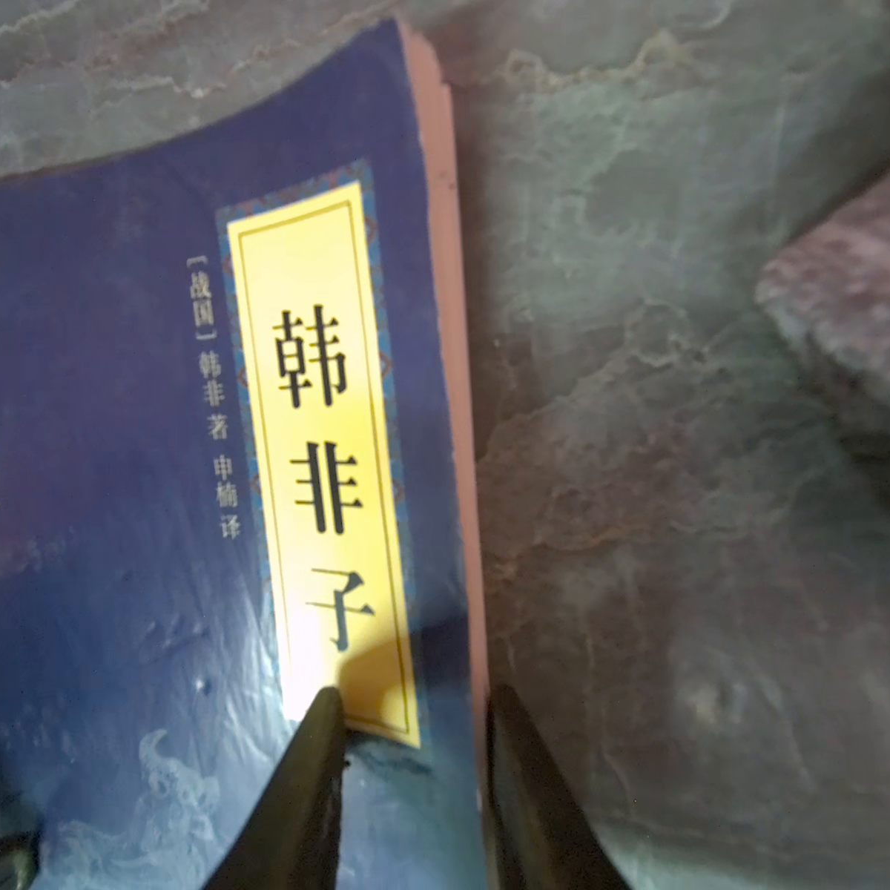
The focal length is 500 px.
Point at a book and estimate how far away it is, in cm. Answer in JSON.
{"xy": [188, 341], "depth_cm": 10.1}
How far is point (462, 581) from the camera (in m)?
0.088
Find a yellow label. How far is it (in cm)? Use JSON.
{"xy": [297, 248], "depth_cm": 8.9}
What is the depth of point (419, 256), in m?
0.081
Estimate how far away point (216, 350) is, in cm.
9.9
